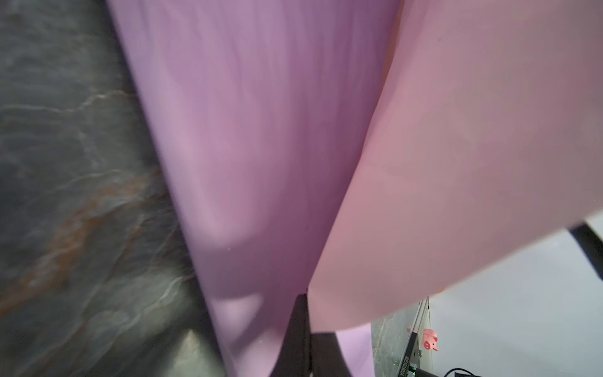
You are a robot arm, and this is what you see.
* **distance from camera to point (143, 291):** 8 centimeters
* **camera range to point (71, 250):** 6 centimeters
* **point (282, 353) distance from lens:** 6 centimeters
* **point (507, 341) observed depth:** 52 centimeters
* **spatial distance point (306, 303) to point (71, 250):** 8 centimeters
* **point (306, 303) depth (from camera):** 8 centimeters
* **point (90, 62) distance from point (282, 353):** 10 centimeters
